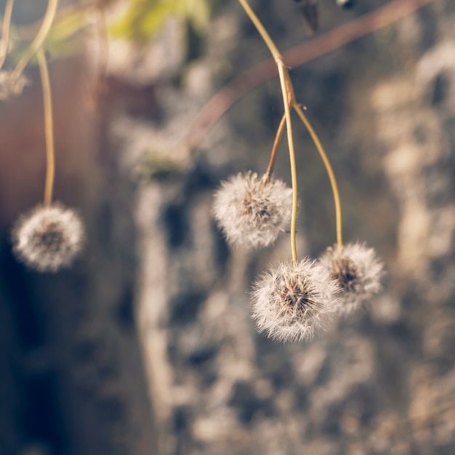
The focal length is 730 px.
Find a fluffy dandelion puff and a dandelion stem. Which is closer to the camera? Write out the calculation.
Fluffy dandelion puff: at (294, 300), depth ≈ 20.1 cm
Dandelion stem: at (48, 126), depth ≈ 26.8 cm
Comparison: 20.1 < 26.8
Closer to the camera: fluffy dandelion puff
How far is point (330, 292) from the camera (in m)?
0.20
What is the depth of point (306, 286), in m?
0.20
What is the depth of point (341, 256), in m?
0.22
